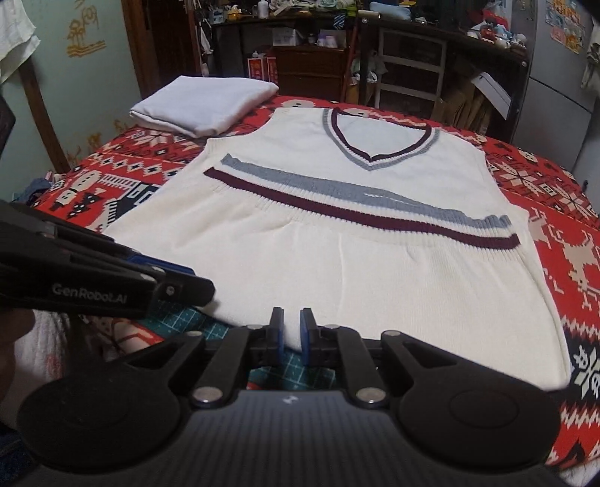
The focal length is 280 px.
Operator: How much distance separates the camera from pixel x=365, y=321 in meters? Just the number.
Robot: 0.176
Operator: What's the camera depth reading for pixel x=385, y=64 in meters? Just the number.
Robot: 1.465
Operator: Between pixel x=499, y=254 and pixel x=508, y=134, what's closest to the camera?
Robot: pixel x=499, y=254
